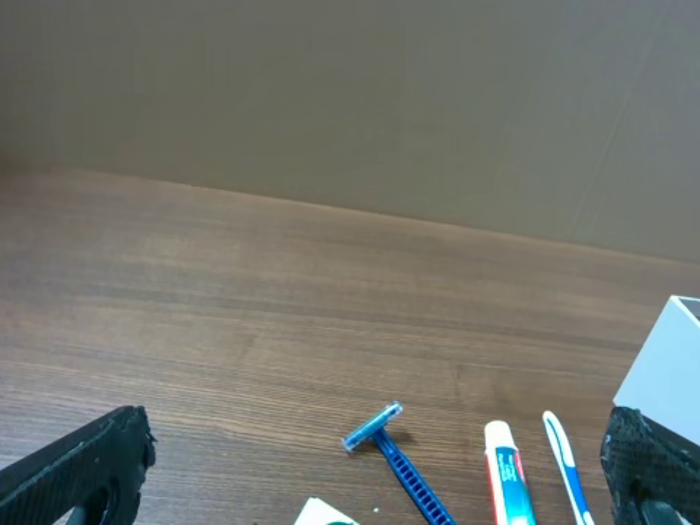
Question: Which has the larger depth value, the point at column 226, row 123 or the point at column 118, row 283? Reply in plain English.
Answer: It's the point at column 226, row 123.

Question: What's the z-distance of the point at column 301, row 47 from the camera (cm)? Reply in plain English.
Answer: The depth is 53.8 cm.

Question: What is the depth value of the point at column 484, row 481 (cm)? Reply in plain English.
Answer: Roughly 28.6 cm.

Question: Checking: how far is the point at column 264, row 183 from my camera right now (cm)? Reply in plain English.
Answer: About 62.4 cm.

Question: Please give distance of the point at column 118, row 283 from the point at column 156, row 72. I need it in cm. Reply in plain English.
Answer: Somewhere around 28.2 cm.

